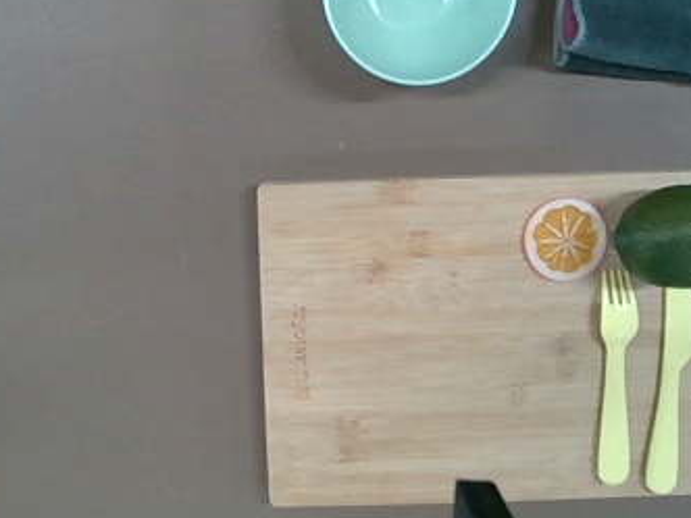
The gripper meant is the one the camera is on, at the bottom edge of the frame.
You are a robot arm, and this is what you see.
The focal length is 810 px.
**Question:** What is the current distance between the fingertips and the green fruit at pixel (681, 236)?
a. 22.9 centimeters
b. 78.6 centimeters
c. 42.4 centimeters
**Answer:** c

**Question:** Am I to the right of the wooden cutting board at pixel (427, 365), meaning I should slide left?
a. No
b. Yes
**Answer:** a

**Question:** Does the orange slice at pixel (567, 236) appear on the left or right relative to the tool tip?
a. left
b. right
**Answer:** b

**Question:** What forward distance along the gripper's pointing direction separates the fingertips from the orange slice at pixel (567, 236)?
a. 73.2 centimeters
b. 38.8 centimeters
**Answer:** b

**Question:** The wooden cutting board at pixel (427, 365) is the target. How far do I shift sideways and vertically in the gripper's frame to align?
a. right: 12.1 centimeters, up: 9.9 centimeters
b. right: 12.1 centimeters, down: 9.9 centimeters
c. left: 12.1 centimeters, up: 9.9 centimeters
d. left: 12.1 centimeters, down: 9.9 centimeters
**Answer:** b

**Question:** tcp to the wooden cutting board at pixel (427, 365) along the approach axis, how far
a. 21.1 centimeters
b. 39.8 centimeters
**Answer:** b

